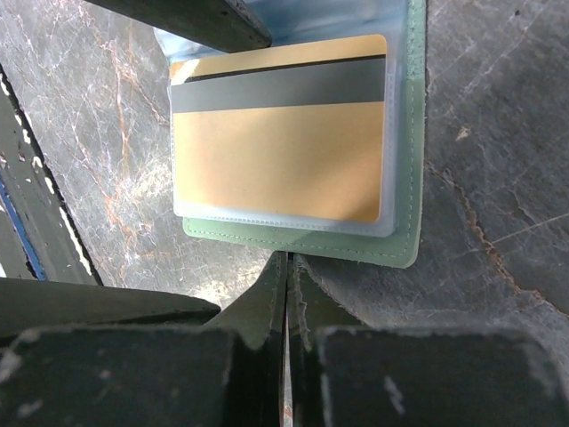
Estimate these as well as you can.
- Camera-wise, the spot at pixel (x=418, y=183) or the spot at pixel (x=567, y=200), which is closer?
= spot at pixel (x=567, y=200)
- Is the camera more than 280 millimetres away from the spot at pixel (x=205, y=50)? True or false?
= false
- Checking: how far is the spot at pixel (x=132, y=188) from my camera right now? Report lengths in millimetres. Roughly is fine. Leave out the unit.
= 198
- I want to know how far the spot at pixel (x=408, y=115) is from the camera. Report lengths in millimetres. Roughly is fine. Leave out the unit.
= 117
- Let me know the depth of the spot at pixel (x=480, y=303). Report lengths in millimetres. Roughly is fine. Leave out the unit.
= 119
- Along the viewing direction, how far away is the spot at pixel (x=188, y=193)? Report lengths in millimetres. Roughly is fine. Leave out the unit.
= 155
